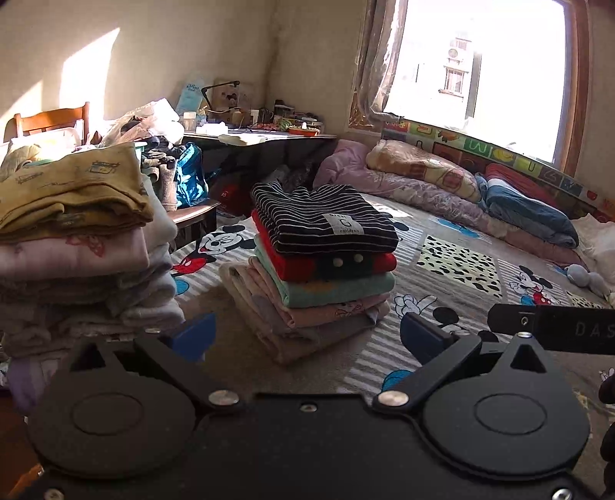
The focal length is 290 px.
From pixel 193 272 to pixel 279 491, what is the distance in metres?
0.56

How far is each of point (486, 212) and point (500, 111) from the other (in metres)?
0.83

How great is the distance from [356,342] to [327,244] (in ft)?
0.61

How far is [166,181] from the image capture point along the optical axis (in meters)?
0.97

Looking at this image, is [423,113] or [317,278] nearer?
[317,278]

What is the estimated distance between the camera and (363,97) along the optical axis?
1.52 meters

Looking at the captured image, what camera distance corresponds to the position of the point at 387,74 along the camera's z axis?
4.733ft

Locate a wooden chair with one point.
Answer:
(54,119)

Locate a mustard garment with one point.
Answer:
(73, 192)

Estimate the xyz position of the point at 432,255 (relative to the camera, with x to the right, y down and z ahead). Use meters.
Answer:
(0.370, 0.024, 0.802)

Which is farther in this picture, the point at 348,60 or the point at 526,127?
the point at 348,60

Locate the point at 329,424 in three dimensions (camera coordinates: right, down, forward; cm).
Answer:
(0.4, 3.6, 5.0)

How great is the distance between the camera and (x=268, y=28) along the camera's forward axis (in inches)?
67.45

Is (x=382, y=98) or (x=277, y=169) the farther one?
(x=277, y=169)

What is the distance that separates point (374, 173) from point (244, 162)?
106.7 centimetres

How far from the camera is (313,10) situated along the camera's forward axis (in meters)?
1.57

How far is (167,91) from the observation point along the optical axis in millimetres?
1268

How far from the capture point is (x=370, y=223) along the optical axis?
1.308 ft

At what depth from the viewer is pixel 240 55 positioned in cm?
161.9
